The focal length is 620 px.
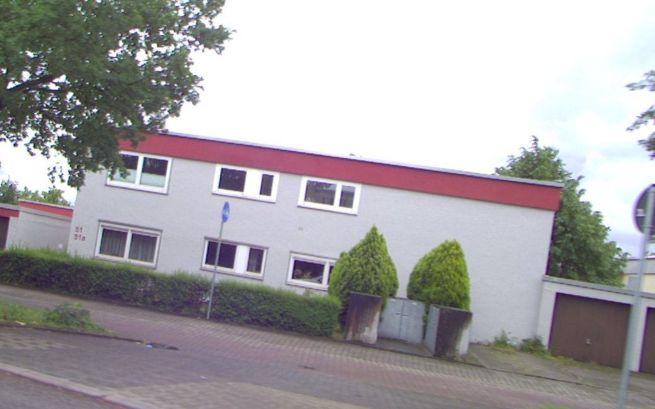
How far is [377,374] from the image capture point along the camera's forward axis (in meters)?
12.8

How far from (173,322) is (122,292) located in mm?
2343

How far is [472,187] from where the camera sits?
21.9m

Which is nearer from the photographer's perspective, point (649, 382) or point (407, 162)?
point (649, 382)

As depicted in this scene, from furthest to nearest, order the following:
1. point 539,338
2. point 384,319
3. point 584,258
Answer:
1. point 584,258
2. point 539,338
3. point 384,319

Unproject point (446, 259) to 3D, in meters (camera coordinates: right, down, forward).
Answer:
(3.47, 1.60, 19.18)

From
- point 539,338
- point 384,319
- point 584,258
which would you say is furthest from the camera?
point 584,258

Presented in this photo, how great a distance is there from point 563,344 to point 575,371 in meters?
2.70

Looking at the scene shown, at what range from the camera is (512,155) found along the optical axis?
3315cm

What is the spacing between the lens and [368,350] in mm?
16339

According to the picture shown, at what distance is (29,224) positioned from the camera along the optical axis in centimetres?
2284

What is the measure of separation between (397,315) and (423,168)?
5.41 metres

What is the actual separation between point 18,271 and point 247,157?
8.72 metres

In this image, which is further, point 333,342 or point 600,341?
point 600,341

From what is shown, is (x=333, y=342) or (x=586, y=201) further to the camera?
(x=586, y=201)

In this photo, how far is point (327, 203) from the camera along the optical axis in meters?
25.2

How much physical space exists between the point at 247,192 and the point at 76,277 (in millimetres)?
7076

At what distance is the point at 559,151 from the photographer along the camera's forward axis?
31650 millimetres

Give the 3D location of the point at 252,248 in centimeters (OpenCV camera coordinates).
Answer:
(-274, 153, 2213)

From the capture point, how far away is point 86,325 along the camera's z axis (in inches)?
435

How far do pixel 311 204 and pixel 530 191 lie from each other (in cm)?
724

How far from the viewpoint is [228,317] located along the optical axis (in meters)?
17.0

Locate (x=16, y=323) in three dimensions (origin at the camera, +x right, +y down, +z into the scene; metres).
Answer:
(-5.20, 1.91, 9.67)
